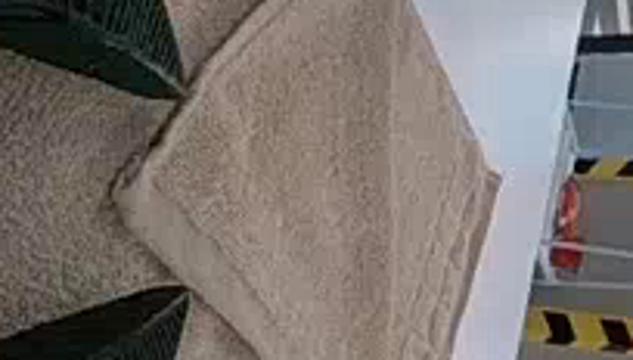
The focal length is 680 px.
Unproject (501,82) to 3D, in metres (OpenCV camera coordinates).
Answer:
(0.150, -0.080, 0.533)

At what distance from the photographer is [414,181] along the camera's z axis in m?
0.39

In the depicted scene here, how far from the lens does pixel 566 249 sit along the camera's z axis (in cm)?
204.3

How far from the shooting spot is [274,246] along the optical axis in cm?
26.1

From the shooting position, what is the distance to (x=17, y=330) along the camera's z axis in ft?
0.58

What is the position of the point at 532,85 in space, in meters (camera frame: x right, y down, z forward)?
(0.201, -0.089, 0.608)

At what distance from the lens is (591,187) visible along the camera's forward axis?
7.719 ft

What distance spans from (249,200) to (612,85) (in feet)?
8.97

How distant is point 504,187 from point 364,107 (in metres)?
0.28

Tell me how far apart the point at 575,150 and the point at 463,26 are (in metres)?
2.08

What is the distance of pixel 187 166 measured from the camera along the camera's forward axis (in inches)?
8.69

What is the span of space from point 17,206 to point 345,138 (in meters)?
0.15

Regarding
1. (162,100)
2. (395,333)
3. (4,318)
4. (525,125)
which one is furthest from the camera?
(525,125)

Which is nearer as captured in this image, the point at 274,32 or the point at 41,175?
the point at 41,175

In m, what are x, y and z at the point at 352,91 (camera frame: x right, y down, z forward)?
(0.017, -0.039, 0.298)

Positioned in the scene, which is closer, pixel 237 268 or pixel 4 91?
pixel 4 91

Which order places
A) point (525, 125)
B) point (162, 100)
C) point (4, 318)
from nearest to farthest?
point (4, 318) → point (162, 100) → point (525, 125)

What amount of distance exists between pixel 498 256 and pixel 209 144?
37.1 centimetres

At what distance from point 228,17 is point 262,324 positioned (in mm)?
111

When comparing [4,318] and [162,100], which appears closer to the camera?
[4,318]

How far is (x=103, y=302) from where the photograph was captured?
0.20m

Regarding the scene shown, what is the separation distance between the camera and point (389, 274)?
12.65 inches

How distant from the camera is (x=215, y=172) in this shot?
0.23 metres
